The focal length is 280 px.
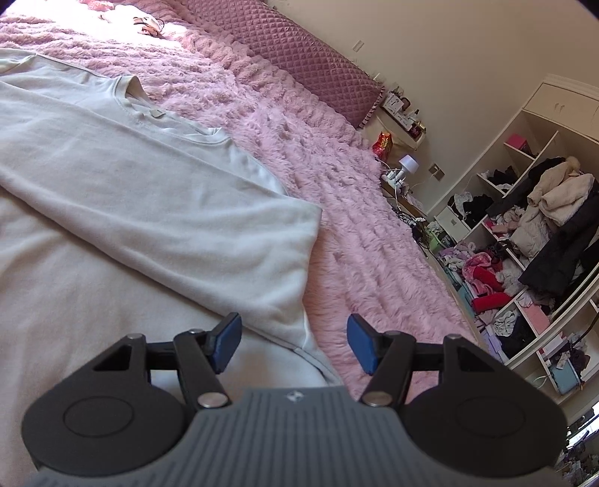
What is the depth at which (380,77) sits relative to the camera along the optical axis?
5.902 ft

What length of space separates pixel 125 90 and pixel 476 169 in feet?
9.267

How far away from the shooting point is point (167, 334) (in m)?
0.129

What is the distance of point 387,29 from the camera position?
1.567 meters

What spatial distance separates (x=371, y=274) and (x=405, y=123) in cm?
191.1

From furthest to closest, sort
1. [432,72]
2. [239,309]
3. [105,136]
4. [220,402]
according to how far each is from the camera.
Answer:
[432,72] > [105,136] > [239,309] > [220,402]

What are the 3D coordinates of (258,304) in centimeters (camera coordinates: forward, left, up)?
(18.7, 2.5, -3.5)

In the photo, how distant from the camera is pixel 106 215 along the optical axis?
149mm

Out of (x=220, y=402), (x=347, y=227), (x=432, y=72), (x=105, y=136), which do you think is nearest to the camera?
(x=220, y=402)

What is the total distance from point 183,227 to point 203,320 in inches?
3.11

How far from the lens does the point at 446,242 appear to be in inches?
89.28

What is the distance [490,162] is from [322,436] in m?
2.990

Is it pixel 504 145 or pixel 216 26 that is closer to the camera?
pixel 216 26

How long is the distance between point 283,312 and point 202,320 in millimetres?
64

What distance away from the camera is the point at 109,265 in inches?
5.23

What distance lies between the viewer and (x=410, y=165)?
1370 millimetres

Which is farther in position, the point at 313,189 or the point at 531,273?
the point at 531,273

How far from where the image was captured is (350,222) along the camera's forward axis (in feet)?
1.461

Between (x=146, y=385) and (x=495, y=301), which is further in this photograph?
(x=495, y=301)

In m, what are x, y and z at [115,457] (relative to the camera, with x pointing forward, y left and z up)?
(0.033, 0.033, -0.038)

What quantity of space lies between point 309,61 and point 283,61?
0.171 meters

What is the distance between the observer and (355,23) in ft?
5.129

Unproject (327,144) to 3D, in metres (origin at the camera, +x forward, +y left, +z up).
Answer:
(1.156, -0.139, 0.470)
